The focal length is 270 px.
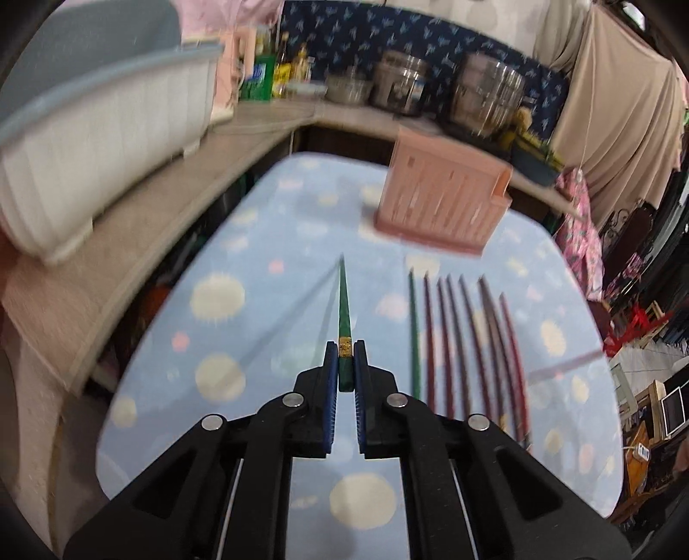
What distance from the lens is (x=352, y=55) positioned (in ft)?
3.009

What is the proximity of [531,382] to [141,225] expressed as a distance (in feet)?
1.601

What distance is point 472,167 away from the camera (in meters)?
0.285

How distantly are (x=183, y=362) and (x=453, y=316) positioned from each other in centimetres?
29.8

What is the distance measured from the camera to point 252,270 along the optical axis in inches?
11.61

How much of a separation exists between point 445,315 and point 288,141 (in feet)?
2.140

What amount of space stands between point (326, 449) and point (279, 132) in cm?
53.6

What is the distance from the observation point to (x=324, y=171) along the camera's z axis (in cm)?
49.2

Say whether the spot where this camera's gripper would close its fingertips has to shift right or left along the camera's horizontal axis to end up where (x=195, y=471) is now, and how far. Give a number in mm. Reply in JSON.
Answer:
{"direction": "left", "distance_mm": 34}

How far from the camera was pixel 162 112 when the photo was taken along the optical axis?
223mm

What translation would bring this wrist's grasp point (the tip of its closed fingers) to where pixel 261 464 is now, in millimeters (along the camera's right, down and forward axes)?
(-19, 7, -83)

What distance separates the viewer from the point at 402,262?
347 millimetres

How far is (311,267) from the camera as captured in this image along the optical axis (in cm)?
31.4

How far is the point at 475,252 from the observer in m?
0.389

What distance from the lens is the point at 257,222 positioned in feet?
1.159

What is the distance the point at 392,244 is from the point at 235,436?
13.19 inches

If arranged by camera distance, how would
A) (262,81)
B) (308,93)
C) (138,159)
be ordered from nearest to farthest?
(138,159) → (262,81) → (308,93)

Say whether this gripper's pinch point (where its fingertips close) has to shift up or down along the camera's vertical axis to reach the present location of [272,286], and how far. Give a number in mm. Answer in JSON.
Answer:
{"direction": "up", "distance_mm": 27}

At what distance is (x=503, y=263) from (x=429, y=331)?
0.227 m

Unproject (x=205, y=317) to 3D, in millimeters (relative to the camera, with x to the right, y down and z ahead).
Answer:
(-144, 39, 243)

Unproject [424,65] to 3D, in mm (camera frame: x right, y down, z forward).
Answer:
(302, -816, 735)

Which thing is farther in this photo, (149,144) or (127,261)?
(149,144)

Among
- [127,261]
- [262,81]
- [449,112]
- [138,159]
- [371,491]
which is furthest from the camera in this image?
[449,112]

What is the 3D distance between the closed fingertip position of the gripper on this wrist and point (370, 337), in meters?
0.138

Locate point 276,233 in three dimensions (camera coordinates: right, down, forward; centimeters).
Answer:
(-9.3, -6.2, 34.4)

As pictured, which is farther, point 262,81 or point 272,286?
point 262,81

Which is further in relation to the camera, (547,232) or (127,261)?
(547,232)
